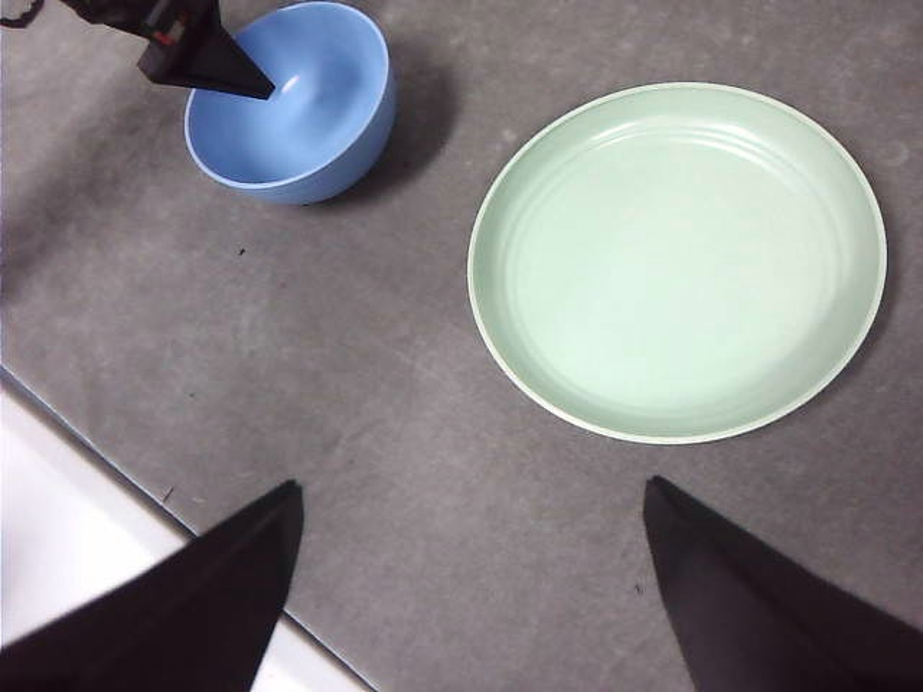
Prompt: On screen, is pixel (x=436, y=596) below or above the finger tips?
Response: below

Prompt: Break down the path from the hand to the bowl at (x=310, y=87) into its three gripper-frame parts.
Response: left by 10.8cm, up by 7.4cm, forward by 36.5cm

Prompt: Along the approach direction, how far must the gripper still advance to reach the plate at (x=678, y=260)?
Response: 23.8cm

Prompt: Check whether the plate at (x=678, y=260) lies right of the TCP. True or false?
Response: true

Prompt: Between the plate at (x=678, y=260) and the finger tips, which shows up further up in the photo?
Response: the plate at (x=678, y=260)

